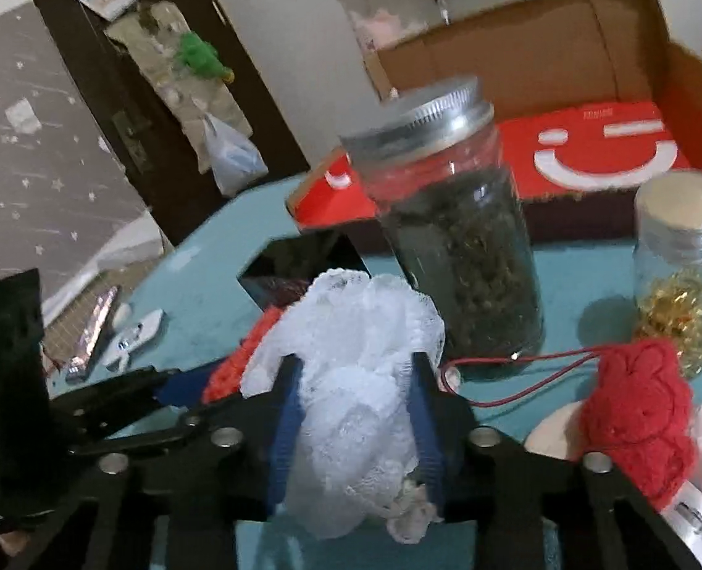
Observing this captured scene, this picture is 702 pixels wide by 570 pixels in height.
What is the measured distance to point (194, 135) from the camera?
1.285 meters

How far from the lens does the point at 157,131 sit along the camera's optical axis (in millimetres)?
1196

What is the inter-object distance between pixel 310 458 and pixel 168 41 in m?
1.619

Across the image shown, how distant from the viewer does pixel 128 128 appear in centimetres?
110.6

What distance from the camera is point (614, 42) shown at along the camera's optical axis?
0.869ft

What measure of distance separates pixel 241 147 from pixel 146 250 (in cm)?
52.0

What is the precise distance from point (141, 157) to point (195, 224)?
33.2 cm

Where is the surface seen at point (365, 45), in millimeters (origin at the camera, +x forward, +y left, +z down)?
(1159, -50, -847)

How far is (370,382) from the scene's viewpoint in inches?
4.12

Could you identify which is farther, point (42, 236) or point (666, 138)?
point (42, 236)

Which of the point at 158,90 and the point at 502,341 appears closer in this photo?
the point at 502,341

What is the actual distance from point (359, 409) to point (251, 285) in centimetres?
15.1

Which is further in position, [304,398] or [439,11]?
[439,11]

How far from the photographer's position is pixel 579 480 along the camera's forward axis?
0.205ft

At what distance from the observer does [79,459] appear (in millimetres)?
119

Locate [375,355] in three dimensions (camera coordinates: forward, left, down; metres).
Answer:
(0.112, -0.007, 0.021)

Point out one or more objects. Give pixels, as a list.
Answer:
- orange ball (244,353)

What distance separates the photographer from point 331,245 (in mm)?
207
